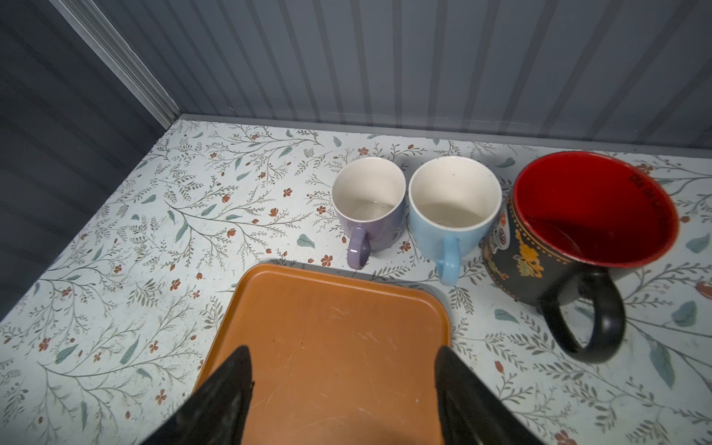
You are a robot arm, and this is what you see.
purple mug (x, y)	(368, 208)
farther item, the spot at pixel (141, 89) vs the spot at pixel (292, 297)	spot at pixel (141, 89)
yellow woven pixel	Not visible.
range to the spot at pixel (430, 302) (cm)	28
